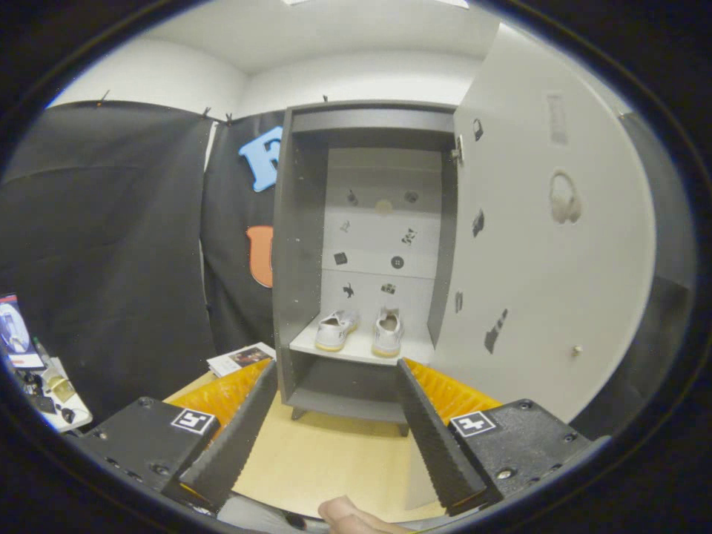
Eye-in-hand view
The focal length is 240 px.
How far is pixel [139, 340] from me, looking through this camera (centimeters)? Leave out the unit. 65.9
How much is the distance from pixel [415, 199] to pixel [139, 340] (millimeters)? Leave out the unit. 1271
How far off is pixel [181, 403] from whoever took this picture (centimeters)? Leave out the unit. 6.8
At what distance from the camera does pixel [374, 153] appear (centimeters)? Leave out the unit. 67.4
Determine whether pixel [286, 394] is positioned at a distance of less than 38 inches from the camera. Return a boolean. True
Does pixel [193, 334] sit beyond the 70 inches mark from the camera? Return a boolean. False
